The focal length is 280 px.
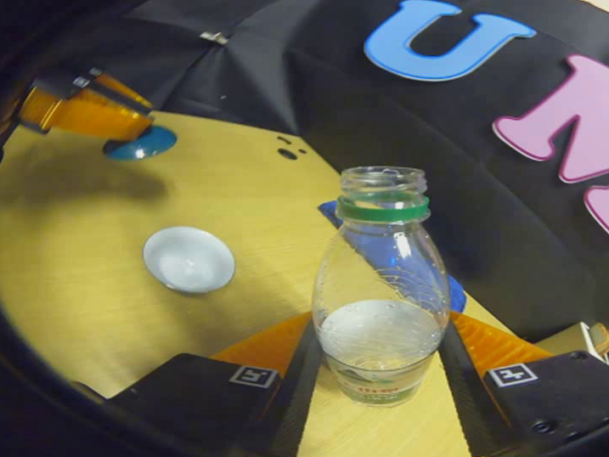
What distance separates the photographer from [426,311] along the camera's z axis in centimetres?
10.0

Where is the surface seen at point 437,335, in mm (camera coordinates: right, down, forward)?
(56, 54, 104)

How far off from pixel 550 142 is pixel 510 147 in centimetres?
9.2

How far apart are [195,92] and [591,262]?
1253 millimetres

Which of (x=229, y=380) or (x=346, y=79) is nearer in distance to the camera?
(x=229, y=380)

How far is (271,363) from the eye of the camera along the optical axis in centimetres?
9.6

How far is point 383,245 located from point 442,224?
0.570 metres

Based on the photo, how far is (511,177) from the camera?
452 millimetres

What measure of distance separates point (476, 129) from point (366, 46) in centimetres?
39.9

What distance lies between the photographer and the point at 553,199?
0.388 m

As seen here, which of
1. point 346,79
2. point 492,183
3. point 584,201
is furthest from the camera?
point 346,79

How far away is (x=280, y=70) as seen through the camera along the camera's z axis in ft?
2.347

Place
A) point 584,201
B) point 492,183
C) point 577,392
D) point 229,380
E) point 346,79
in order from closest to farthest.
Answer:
point 577,392, point 229,380, point 584,201, point 492,183, point 346,79

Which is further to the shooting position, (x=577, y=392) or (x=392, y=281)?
(x=392, y=281)

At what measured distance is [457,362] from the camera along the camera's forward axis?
0.085m

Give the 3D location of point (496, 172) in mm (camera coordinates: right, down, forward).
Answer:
(394, -141, 476)

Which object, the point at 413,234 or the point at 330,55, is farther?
the point at 330,55

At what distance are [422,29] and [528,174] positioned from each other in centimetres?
51.0

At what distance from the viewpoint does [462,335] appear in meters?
0.102

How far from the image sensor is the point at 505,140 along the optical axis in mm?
442

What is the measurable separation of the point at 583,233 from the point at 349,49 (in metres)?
0.775

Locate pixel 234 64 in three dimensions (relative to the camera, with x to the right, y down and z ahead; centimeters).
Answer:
(-26.2, -58.7, 73.5)

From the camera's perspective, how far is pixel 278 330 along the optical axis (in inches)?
5.01
